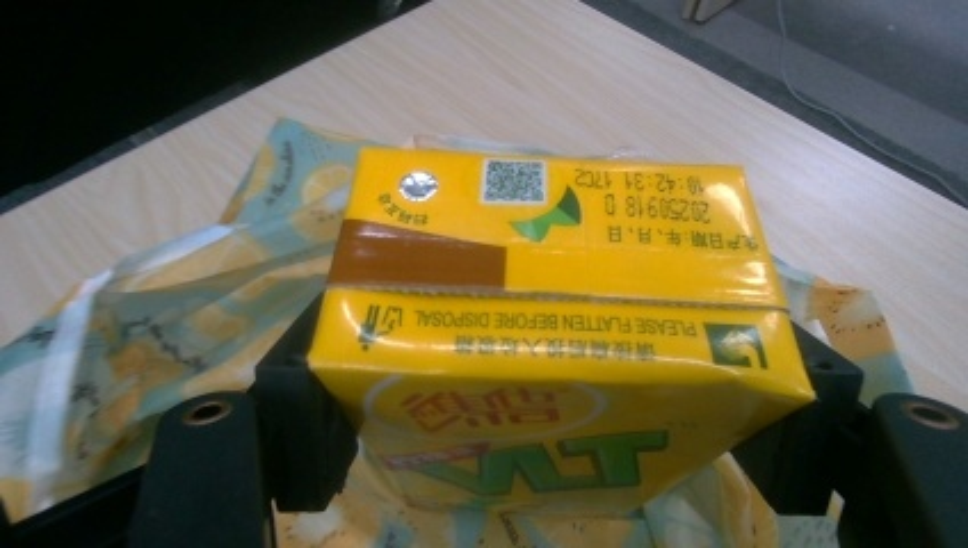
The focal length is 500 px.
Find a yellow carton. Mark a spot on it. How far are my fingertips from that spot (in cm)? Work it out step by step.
Where the fingertips would meet: at (522, 302), depth ≈ 11.2 cm
Yellow carton: at (553, 355), depth ≈ 6.6 cm
Ahead = object depth − fingertip depth = 6.6 − 11.2 = -4.6 cm
Right of the fingertips ≈ 0.0 cm
Down from the fingertips ≈ 0.4 cm
Straight-line distance = √(ahead² + right² + down²) = √((-4.6)² + 0.0² + 0.4²) = 4.6 cm
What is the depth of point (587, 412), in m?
0.072
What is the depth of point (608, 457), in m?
0.088
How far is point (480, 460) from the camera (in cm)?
9.1
